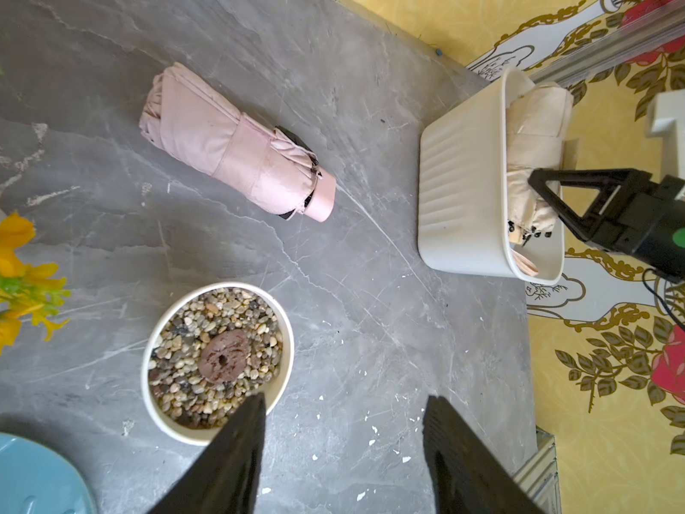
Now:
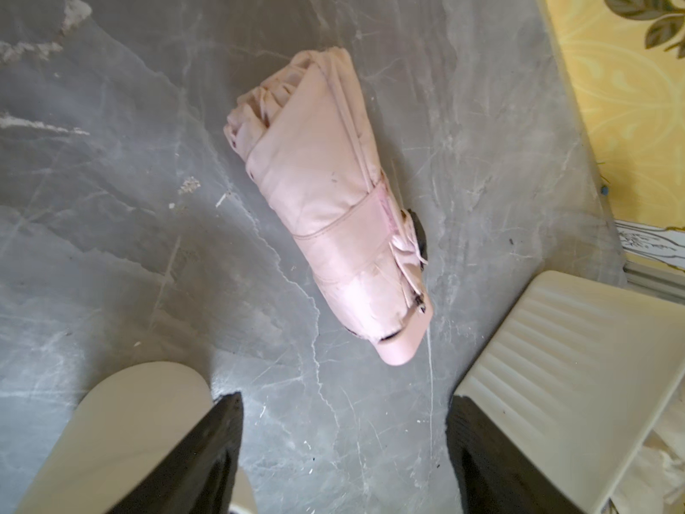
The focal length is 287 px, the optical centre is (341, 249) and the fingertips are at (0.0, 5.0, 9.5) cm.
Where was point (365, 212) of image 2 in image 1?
[241, 134]
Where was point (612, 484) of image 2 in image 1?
[502, 207]
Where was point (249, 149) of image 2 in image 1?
[158, 133]
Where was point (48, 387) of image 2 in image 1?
[135, 340]
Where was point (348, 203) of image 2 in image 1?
[228, 134]
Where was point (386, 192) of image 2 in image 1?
[248, 119]
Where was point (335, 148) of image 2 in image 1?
[201, 108]
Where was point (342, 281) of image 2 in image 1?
[255, 179]
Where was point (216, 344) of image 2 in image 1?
[219, 275]
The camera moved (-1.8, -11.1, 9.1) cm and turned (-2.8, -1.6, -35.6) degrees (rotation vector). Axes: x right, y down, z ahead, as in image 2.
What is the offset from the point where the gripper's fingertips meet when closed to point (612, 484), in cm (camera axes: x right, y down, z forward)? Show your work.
Same point in image 1: (502, 207)
Lens distortion: small, but non-square pixels can throw off triangulation
Depth: about 21.0 cm
Right of the camera: about 19.9 cm
Down from the camera: about 16.2 cm
Offset = (right, down, depth) - fingertips = (19.9, 16.2, 21.0) - (0.0, 5.0, 9.5) = (19.9, 11.2, 11.5) cm
Would the fingertips close on that exact spot? no
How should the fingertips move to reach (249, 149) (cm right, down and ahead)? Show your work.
Same point in image 1: (158, 133)
Lens distortion: small
Without the rotation = (158, 133) rotated by (2.8, 1.6, 35.6) degrees = (270, 34)
Shift in y = 34 - 149 = -115 px
Pixels from centre = 34 - 249 = -215 px
Depth = (focal length * move down - pixels from centre * move ahead) / shift = (287 * (-11.1) - (-215) * 9.1) / (-115) = (-3185.7 - (-1956.5)) / (-115) = -1229.2 / (-115) = 10.7 cm
Right of the camera: about -3.4 cm
Down from the camera: about -3.5 cm
Offset = (right, down, depth) - fingertips = (-3.4, -3.5, 10.7) - (0.0, 5.0, 9.5) = (-3.4, -8.5, 1.2) cm
Would the fingertips close on that exact spot? no
